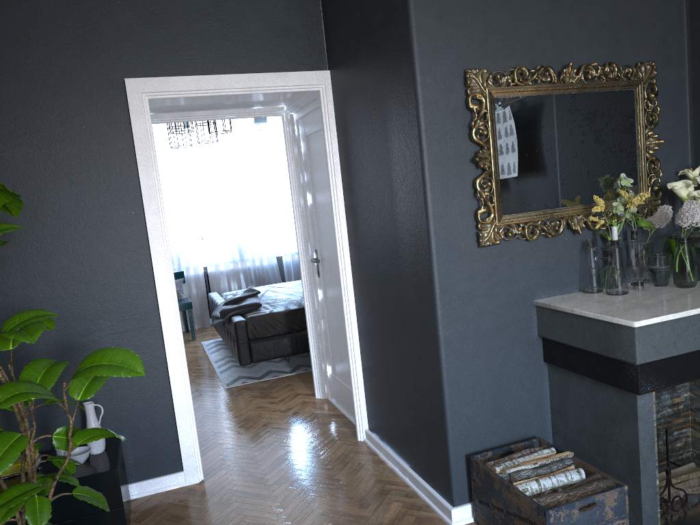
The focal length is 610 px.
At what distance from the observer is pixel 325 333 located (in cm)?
455

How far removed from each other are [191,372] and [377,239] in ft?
11.0

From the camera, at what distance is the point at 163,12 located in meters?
3.25

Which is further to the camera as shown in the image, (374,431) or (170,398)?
(374,431)

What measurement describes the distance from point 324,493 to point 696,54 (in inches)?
114

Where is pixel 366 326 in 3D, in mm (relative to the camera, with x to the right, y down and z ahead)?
(99, 320, 3578)

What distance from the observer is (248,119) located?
7.88 m

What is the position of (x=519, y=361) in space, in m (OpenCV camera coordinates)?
(0.79, 0.42, 2.84)

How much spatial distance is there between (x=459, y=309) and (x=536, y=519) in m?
0.90

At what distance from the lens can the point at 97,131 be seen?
3194mm

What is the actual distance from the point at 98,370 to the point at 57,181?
1.51m

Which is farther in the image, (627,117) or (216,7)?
(216,7)

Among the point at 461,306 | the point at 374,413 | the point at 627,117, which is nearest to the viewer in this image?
the point at 461,306

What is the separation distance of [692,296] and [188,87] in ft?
8.79

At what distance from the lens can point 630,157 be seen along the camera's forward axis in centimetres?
293

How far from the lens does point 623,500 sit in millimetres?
2353

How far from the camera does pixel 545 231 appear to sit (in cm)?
280

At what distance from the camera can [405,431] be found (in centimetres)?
324

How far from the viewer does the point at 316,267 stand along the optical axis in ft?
14.8

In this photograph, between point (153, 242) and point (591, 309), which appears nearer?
point (591, 309)

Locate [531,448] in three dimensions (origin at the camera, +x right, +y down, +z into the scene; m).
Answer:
(0.81, 0.79, 2.71)

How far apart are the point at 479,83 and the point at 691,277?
4.23ft

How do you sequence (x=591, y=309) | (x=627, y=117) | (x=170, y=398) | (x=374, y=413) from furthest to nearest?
(x=374, y=413) > (x=170, y=398) > (x=627, y=117) > (x=591, y=309)
